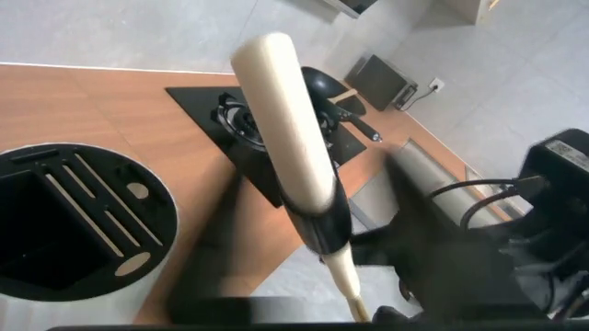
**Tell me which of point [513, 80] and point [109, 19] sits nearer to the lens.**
point [109, 19]

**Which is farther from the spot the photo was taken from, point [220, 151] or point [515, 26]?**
point [515, 26]

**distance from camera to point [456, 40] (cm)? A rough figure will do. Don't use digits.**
one hundred forty centimetres

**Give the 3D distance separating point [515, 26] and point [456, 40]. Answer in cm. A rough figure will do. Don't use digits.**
twenty-three centimetres

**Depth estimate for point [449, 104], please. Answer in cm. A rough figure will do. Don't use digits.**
one hundred forty-seven centimetres

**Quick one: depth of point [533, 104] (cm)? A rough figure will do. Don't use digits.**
one hundred twenty-eight centimetres

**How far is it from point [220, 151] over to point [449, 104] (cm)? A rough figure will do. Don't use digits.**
one hundred twenty-eight centimetres

